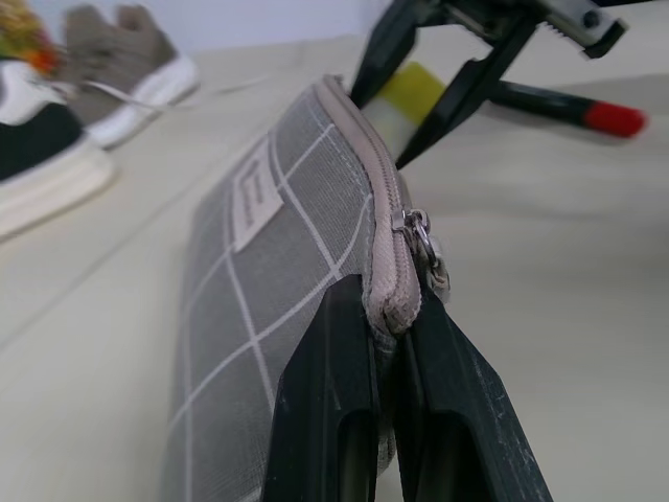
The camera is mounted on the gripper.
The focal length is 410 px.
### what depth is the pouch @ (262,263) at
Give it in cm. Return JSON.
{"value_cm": 15}

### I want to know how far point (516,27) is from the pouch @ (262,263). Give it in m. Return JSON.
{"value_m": 0.14}

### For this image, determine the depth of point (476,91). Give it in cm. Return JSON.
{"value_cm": 17}

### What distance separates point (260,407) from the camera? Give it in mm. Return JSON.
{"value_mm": 114}

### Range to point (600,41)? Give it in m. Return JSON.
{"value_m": 0.16}

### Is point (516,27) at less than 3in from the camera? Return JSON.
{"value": false}

